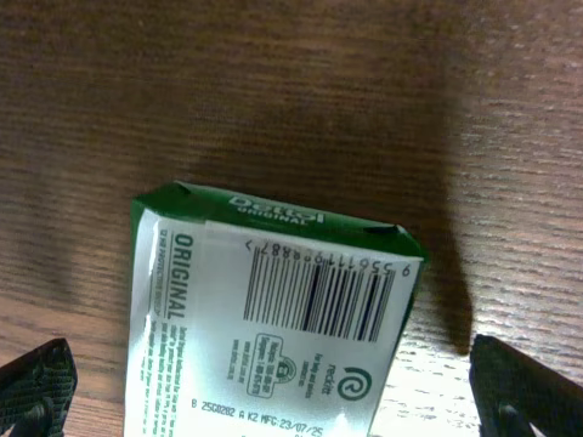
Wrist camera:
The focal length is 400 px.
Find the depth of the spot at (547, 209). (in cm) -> It's about 9.6 centimetres away.
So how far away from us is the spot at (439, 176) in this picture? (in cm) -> I'd estimate 9.4 centimetres.
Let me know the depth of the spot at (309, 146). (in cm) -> I'd say 9.3 centimetres.
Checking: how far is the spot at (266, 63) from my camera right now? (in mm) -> Maybe 88 millimetres.
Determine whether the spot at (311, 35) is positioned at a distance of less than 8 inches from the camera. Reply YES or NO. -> YES
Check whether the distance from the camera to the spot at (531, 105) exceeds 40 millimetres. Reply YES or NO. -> YES
